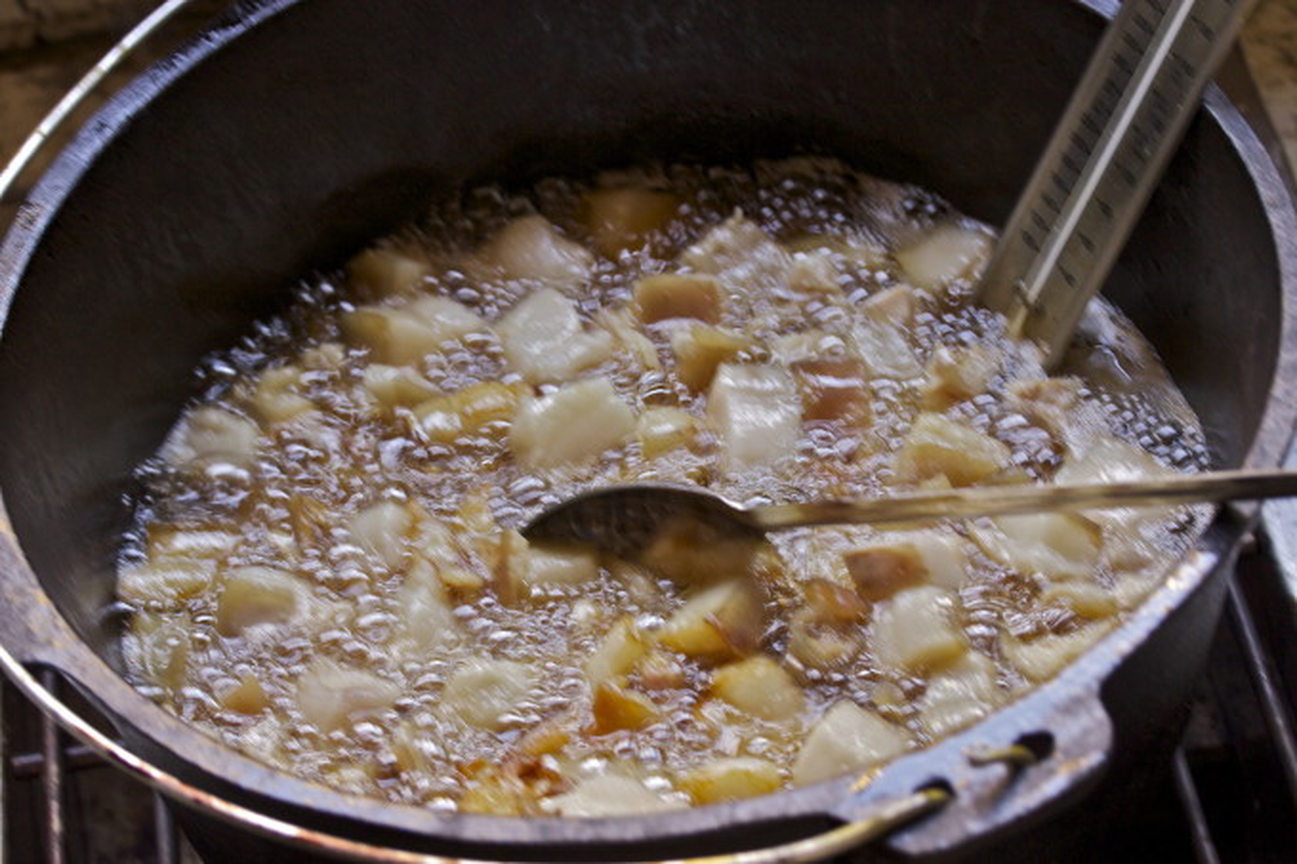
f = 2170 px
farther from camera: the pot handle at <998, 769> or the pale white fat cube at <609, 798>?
the pale white fat cube
